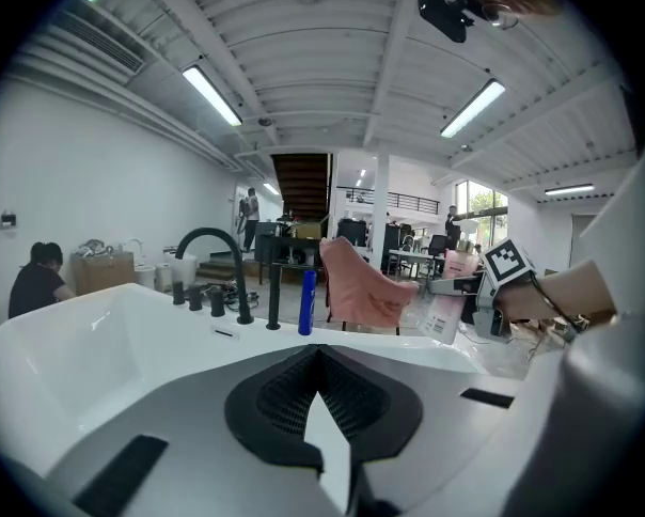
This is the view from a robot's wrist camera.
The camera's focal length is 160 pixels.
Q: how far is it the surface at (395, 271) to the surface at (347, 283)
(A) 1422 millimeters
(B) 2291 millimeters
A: (B)
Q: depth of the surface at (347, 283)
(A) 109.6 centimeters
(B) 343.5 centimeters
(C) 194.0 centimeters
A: (A)
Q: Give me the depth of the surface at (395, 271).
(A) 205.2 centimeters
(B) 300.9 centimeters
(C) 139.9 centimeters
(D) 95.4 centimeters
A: (B)
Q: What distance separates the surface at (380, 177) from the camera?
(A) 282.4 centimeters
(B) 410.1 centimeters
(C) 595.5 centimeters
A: (A)
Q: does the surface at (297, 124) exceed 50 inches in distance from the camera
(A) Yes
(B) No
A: (A)
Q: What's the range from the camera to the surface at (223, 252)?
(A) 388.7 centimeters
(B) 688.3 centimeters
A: (A)
